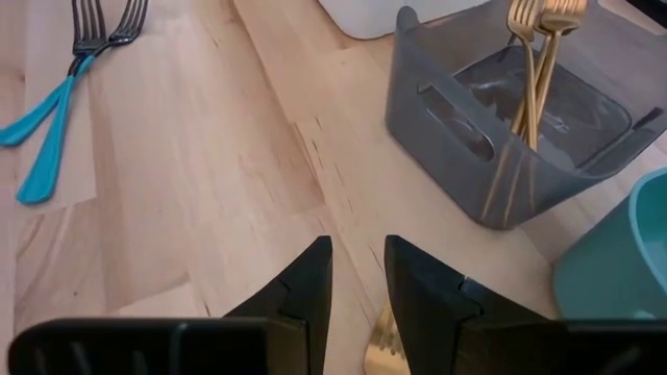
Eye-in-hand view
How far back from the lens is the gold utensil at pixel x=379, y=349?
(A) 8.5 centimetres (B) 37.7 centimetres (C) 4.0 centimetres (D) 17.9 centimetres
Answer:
(D)
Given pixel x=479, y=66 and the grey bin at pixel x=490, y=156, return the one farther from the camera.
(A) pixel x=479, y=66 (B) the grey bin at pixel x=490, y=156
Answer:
(A)
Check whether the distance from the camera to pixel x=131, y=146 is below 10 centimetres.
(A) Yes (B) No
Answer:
(B)
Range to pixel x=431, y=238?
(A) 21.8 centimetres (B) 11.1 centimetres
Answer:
(A)
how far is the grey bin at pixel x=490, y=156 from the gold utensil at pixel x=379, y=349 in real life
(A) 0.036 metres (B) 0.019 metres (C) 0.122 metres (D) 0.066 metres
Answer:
(C)
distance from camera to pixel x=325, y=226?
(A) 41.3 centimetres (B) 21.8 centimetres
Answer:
(B)
